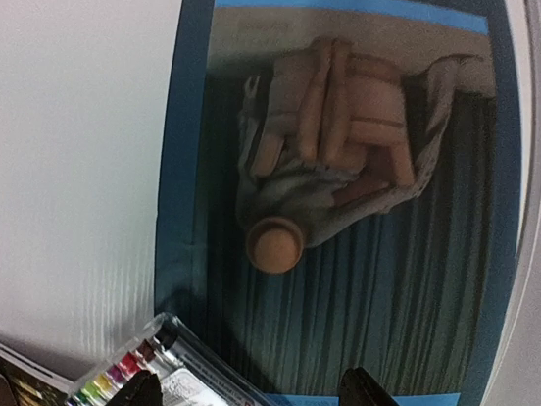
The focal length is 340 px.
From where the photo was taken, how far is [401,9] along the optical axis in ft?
0.557

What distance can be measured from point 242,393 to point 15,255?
185 mm

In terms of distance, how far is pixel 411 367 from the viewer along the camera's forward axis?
169 millimetres

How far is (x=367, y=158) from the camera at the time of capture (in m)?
0.172

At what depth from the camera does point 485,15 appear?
0.546ft

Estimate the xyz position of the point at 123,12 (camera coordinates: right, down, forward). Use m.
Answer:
(-0.095, -0.128, 0.185)

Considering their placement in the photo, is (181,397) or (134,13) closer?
(181,397)

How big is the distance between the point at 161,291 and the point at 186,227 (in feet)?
0.133

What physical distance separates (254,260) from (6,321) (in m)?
0.205

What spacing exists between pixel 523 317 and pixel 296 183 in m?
0.175

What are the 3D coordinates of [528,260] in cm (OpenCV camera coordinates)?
(16.7, 3.5, 17.3)

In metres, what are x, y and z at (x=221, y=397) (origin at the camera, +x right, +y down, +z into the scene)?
(-0.022, 0.089, 0.135)

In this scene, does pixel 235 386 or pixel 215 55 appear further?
pixel 215 55

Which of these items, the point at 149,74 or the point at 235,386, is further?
the point at 149,74

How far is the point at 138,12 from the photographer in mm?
184

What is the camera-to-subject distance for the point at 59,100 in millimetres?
188

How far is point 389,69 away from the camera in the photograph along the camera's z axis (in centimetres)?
17.1

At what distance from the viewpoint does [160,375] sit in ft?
0.427

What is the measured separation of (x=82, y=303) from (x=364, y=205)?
183 millimetres

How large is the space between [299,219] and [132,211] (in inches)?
3.78

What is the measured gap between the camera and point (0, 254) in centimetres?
19.3
